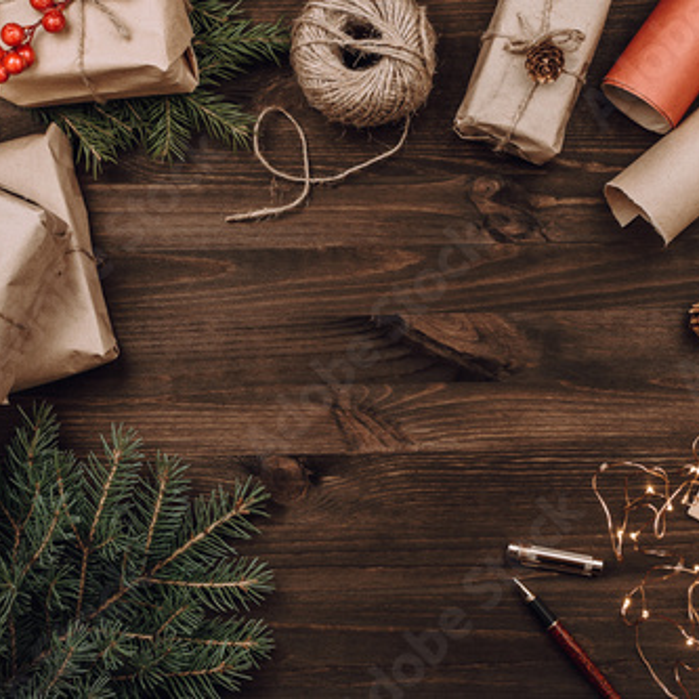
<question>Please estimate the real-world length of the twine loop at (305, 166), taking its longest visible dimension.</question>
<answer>5.3 inches</answer>
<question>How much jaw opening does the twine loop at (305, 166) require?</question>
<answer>2.3 inches</answer>
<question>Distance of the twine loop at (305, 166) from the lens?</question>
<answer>25.3 inches</answer>
